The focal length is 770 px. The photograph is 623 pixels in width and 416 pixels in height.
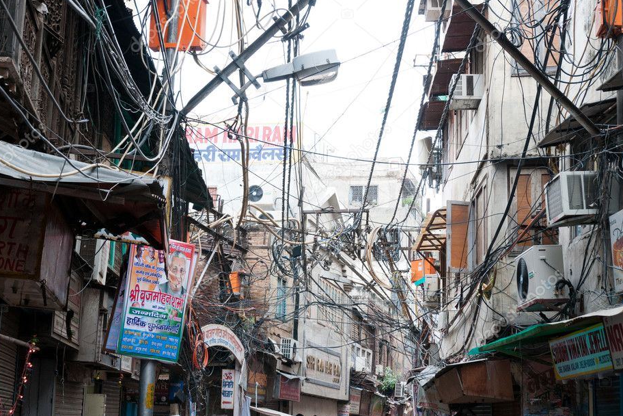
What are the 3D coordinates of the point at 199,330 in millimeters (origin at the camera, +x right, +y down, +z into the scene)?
(-2490, 2701, 17185)

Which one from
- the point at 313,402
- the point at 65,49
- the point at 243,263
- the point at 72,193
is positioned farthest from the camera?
the point at 313,402

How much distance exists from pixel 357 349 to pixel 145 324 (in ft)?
123

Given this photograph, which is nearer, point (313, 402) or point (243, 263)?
point (243, 263)

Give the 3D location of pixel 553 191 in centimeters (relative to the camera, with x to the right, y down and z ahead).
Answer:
(351, -23, 1122)

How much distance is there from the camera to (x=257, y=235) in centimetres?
3204

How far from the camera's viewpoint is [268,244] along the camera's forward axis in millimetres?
30970

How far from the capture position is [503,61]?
629 inches

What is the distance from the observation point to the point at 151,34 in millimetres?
12276

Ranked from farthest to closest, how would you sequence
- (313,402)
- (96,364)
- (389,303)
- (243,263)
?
(313,402) → (243,263) → (389,303) → (96,364)

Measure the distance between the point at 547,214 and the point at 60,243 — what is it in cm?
716

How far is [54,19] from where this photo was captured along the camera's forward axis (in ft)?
33.0

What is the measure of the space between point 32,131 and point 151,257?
4.26 m

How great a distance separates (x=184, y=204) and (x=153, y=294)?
10.1 ft

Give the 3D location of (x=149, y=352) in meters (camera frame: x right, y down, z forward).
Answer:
(-2.33, 2.08, 11.19)

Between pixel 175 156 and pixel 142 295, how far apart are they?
209 cm

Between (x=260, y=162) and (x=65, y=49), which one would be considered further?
(x=260, y=162)

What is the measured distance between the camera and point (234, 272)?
22.8 metres

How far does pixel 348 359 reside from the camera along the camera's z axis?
4364 cm

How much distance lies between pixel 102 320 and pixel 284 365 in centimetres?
1610

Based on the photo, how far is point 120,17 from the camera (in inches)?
500

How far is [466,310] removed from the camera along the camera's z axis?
1868 centimetres
